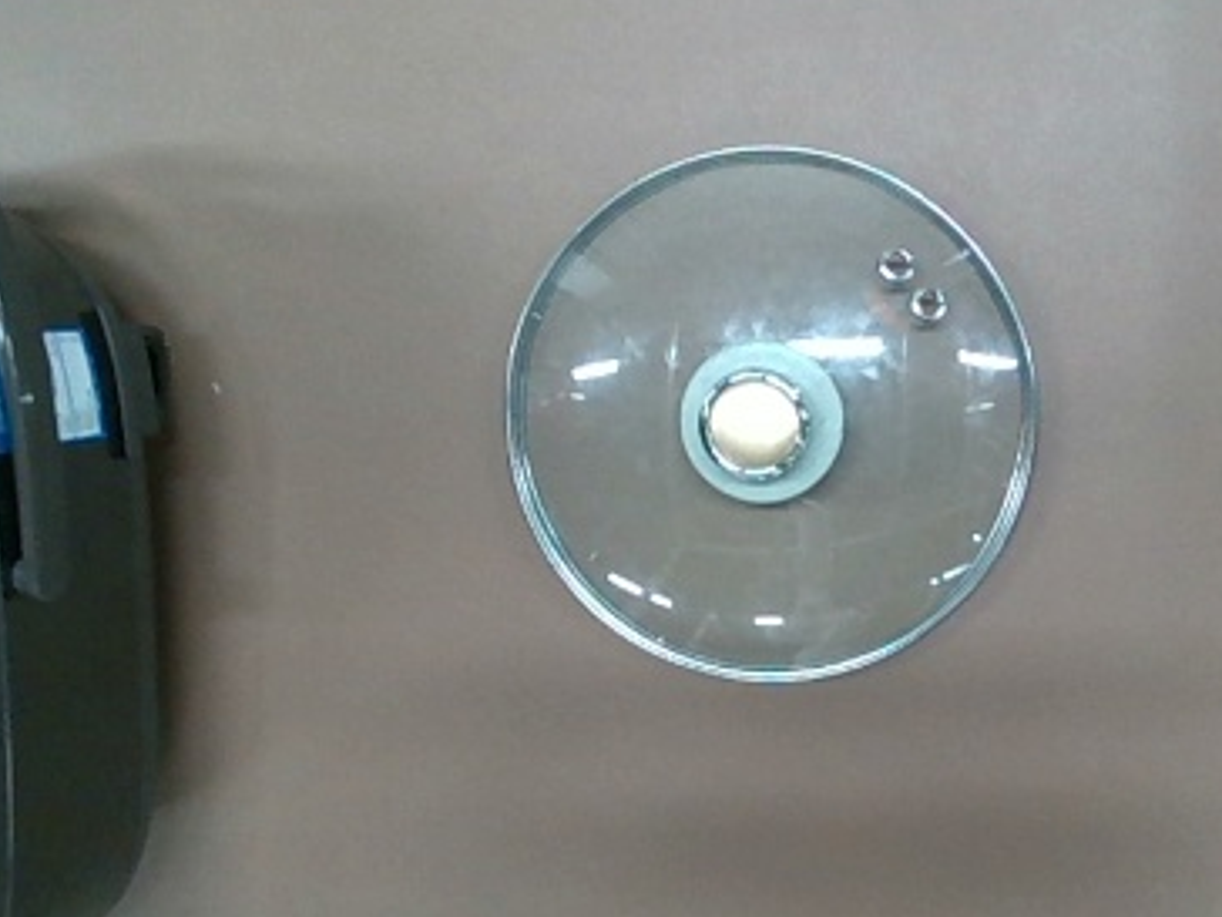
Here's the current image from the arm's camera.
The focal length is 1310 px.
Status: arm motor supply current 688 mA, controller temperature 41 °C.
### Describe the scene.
A round, clear glass lid with a pale knob at its center lies on a plain brownish surface. Part of a dark, rounded object with a blue and white label shows at the left edge. Bright light reflections are scattered across the glass.

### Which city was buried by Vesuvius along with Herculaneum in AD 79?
Pompeii was buried by the eruption of Vesuvius in AD 79.

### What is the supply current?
The arm motor supply current is 688 mA.

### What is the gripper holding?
The gripper does not appear to be holding or touching anything in view.

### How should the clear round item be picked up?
Grip it gently by the central knob and lift it straight up, since glass can break.

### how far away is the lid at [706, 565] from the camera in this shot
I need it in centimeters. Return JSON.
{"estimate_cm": 60.3}

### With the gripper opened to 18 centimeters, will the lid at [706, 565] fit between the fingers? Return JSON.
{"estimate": false}

